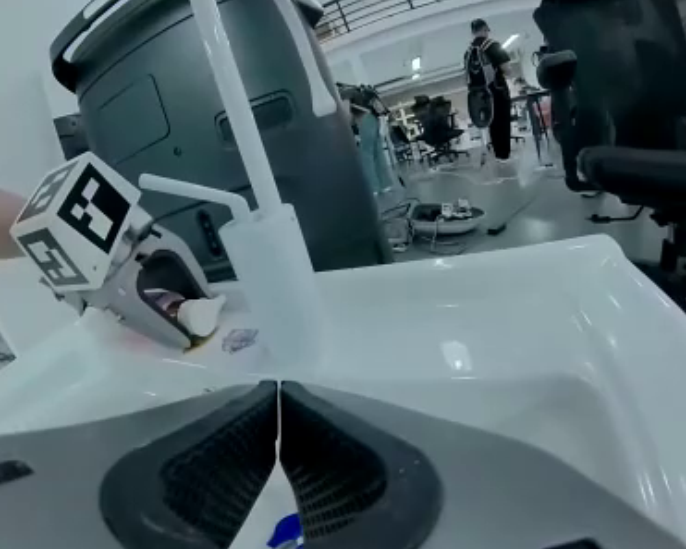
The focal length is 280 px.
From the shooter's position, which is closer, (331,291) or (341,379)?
(341,379)

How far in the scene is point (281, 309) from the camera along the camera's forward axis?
195mm

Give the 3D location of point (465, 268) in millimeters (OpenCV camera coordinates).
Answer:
(101, -3, 230)

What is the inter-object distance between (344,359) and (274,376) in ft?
0.180

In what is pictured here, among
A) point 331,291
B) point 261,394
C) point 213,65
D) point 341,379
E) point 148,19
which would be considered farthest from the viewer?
point 148,19

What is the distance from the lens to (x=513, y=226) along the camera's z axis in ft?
5.033

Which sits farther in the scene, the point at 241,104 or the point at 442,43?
the point at 442,43

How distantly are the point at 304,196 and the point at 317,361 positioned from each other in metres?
0.305

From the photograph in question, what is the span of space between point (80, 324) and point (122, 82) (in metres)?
0.448

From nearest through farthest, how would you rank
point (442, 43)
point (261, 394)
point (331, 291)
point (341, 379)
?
point (261, 394) < point (341, 379) < point (331, 291) < point (442, 43)

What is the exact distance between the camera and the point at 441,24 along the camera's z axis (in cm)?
381.1

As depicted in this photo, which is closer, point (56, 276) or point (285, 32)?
point (56, 276)

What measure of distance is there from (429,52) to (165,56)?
5.729 m

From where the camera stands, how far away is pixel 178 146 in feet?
1.258

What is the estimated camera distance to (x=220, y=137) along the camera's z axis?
1.258ft

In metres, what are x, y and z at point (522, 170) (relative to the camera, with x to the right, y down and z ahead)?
(1.820, -0.967, 2.535)

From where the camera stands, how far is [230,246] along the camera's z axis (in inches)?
7.22

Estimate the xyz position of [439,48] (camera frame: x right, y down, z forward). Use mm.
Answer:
(1964, -4000, 4184)

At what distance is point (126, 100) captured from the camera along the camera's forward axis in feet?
1.125

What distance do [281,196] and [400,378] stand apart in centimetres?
34.8

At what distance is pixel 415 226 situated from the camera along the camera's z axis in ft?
5.274

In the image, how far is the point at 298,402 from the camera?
9.1 cm

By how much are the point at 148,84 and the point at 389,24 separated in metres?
5.685
